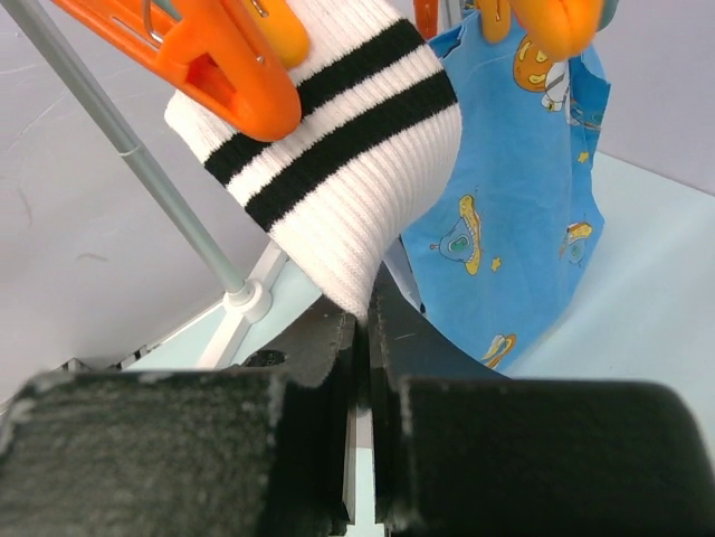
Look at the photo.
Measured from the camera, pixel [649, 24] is 444 mm away.
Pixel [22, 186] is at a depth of 488 mm.
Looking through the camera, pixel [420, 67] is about 117 mm away.
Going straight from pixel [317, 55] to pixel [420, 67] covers 27 mm.
